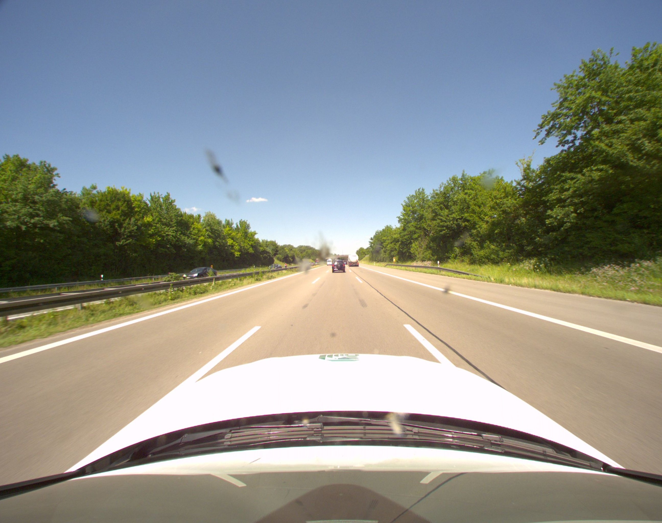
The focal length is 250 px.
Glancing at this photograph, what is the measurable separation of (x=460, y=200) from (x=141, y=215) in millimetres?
43718

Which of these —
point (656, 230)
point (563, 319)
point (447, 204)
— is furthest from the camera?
point (447, 204)

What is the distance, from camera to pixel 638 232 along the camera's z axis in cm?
1274

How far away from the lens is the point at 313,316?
7011 millimetres

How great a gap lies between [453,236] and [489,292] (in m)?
22.7

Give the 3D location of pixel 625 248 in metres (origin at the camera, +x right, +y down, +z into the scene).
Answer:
(13.75, -0.53, 11.74)

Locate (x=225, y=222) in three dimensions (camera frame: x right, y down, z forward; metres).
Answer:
(-31.76, -10.76, 71.75)

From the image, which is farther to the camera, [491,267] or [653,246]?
[491,267]

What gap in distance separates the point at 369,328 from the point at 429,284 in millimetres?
10951

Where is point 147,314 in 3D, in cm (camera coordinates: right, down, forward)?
(-594, 170, 781)

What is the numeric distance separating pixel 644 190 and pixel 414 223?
3752cm

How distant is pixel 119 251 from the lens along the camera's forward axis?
115ft

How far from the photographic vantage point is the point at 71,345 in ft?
16.0

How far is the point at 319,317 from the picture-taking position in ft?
22.1

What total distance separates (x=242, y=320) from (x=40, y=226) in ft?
97.1

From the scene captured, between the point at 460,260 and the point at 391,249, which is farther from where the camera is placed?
the point at 391,249

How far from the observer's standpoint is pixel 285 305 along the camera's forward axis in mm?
8807

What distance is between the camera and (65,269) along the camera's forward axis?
88.1 feet

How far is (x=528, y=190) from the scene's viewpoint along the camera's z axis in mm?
19789

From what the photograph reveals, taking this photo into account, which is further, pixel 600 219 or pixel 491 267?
pixel 491 267

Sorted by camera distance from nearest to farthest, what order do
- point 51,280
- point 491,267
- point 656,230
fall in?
point 656,230
point 491,267
point 51,280

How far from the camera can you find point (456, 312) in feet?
23.3

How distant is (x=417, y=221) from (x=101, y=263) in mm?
51869
